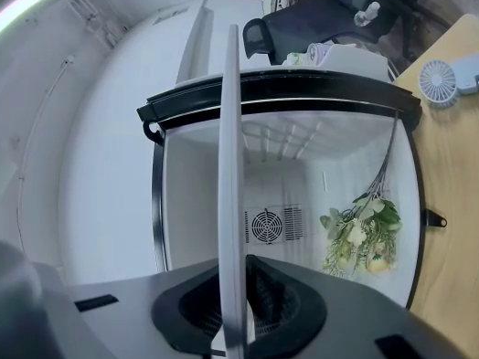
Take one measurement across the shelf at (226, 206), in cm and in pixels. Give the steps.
True span ≈ 1.5 cm
Edge pixels: (218, 207), (242, 206)
Span in pixels = √((242 - 218)² + (207 - 206)²) = 24 px
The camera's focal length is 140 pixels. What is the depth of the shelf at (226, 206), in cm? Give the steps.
Distance = focal length · true span / span in pixels = 140 · 1.5 / 24 = 8.8 cm
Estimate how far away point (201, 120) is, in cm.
18.1
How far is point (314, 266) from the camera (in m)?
0.338
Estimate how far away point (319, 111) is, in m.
0.164
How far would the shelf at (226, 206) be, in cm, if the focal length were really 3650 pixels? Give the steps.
Distance = focal length · true span / span in pixels = 3650 · 1.5 / 24 = 228.1 cm
